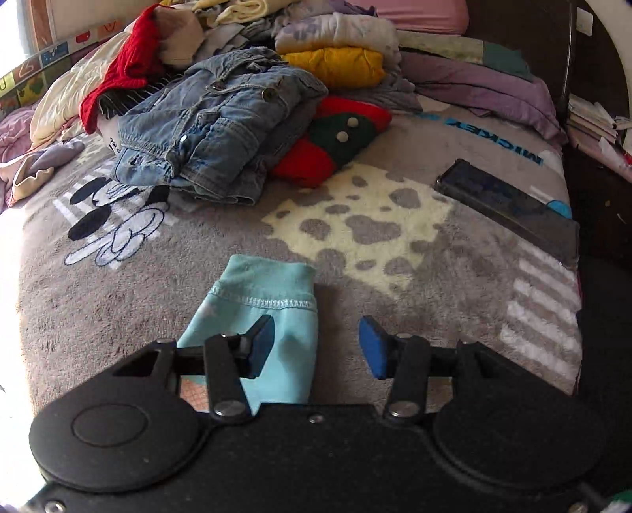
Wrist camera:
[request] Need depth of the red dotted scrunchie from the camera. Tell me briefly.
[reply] I don't see a red dotted scrunchie.
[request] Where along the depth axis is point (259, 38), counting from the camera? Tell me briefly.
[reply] The camera is 14.4 inches from point (259, 38).
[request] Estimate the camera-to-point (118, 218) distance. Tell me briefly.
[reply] Estimated at 10.8 inches.
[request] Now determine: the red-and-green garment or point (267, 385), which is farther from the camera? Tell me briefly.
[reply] The red-and-green garment is further.
